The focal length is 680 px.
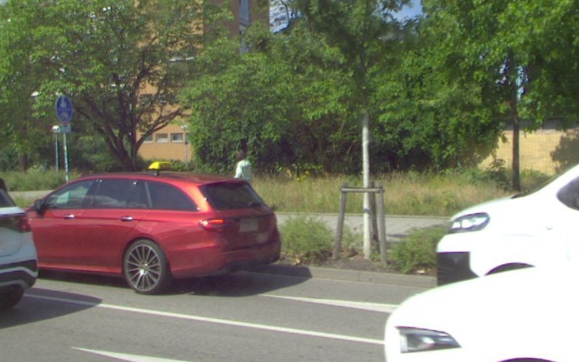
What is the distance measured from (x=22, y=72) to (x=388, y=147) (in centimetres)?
1557

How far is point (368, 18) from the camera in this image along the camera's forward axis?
9.57 metres

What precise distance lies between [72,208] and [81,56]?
13.9 metres

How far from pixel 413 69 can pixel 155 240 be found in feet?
69.7

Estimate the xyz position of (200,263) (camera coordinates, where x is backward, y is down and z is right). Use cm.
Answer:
(-800, 94, -106)

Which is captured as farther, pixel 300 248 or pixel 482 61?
pixel 482 61

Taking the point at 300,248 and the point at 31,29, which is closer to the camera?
the point at 300,248

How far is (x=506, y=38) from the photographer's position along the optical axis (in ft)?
47.6

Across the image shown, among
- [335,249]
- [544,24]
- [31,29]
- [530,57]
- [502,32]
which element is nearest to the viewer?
[335,249]

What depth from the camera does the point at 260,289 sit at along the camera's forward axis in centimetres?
868

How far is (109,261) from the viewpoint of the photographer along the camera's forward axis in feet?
28.0

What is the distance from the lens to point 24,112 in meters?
22.9

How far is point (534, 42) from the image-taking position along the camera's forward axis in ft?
44.4

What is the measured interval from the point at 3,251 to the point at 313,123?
17116 mm

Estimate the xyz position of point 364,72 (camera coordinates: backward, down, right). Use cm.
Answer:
(-1028, -156, 111)

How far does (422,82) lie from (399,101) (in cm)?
276

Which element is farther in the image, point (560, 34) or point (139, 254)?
point (560, 34)

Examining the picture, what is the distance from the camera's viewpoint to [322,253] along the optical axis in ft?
34.9

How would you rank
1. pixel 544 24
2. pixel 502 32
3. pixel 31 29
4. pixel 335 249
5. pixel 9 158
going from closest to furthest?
pixel 335 249 < pixel 544 24 < pixel 502 32 < pixel 31 29 < pixel 9 158

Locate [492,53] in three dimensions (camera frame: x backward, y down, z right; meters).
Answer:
(-14.92, -2.64, 4.33)

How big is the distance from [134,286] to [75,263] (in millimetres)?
1084

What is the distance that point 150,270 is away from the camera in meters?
8.27

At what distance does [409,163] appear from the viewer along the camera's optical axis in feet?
95.8
